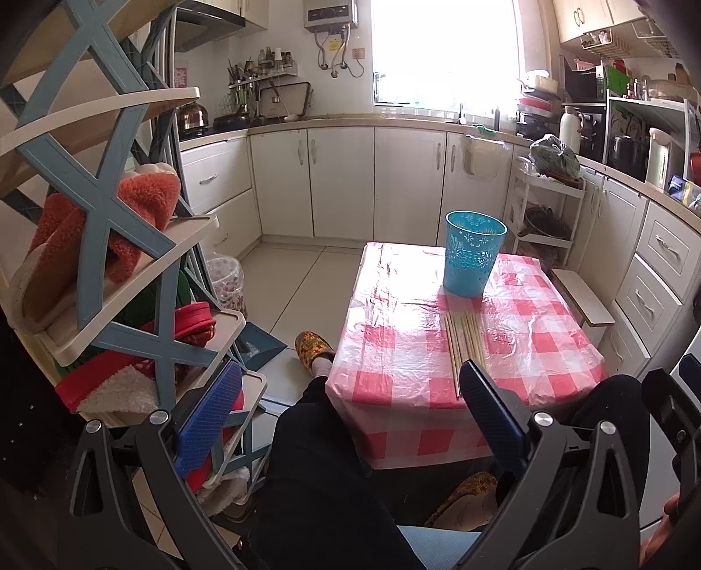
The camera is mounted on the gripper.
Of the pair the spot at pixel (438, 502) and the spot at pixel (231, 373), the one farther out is the spot at pixel (438, 502).
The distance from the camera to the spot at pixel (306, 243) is 67 in.
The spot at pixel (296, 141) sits 52 in from the camera.
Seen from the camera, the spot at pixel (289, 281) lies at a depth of 55 in.
